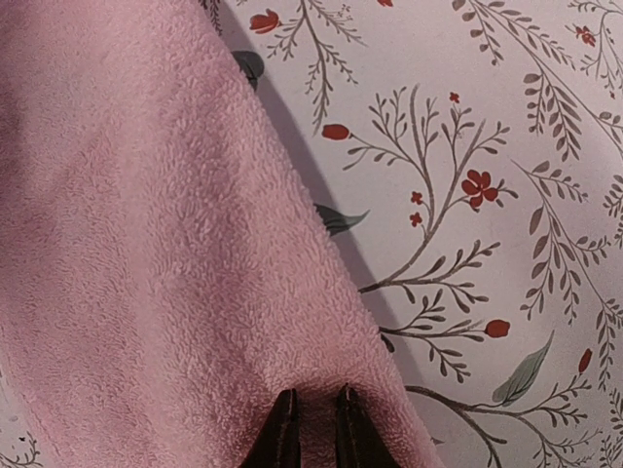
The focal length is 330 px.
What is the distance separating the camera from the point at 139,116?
95mm

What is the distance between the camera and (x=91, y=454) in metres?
0.089

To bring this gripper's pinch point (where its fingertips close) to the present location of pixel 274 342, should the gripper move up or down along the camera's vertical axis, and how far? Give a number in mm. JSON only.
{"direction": "up", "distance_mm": 21}

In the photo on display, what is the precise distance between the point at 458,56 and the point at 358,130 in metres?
0.052

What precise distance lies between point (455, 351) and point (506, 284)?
0.093ft

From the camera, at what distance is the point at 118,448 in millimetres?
89

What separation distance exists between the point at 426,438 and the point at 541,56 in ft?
0.508

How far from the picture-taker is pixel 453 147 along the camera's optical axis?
101 mm

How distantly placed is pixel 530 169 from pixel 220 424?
0.441ft

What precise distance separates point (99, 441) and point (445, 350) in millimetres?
129

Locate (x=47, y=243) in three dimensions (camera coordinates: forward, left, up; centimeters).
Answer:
(9.5, 9.7, -0.4)

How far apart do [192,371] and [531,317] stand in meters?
0.114

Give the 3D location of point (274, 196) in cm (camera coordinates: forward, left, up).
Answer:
(9.5, 1.1, 1.0)

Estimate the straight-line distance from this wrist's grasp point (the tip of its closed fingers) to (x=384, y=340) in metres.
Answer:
0.028

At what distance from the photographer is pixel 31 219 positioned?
95mm

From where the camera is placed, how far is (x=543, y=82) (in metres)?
0.103

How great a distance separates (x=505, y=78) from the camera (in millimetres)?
103

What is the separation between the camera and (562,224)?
0.099m

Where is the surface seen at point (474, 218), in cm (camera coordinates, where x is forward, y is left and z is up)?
(9.9, -5.2, 0.4)

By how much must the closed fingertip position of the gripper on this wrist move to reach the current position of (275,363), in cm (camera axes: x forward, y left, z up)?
(-0.3, 1.2, 1.5)

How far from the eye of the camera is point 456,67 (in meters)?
0.103

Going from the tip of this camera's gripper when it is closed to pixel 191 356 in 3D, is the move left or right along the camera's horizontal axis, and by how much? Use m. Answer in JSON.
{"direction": "left", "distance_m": 0.037}
